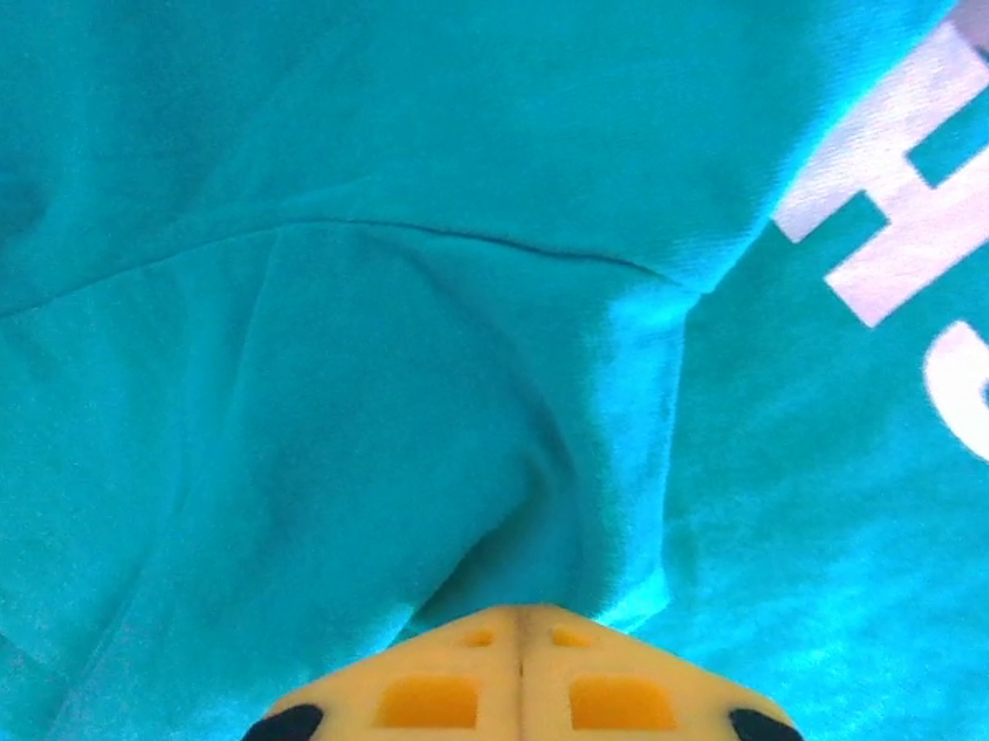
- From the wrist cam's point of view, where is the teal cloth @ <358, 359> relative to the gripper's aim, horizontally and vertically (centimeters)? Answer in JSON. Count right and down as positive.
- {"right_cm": -2.6, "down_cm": -2.7}
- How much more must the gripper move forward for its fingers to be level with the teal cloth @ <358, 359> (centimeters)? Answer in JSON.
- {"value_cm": 2.4}
